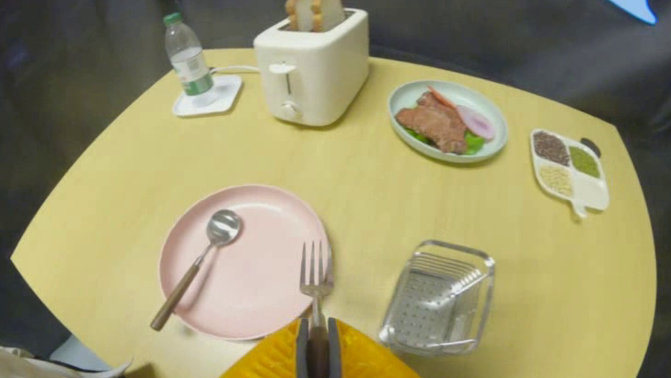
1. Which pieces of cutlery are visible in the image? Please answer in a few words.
A spoon and a fork.
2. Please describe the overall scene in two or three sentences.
The photograph shows a light-coloured tabletop arranged with food and dining items, including a toaster holding bread, a bottle, a plate with a spoon, and a dish of what appears to be meat with garnishes. A divided dish with different grains or beans and a clear perforated basket are also on the table. A gripper at the lower edge of the view appears to be holding a fork.
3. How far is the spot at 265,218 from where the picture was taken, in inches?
The spot at 265,218 appears at a camera distance of 14.6 inches.
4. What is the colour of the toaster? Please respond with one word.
White
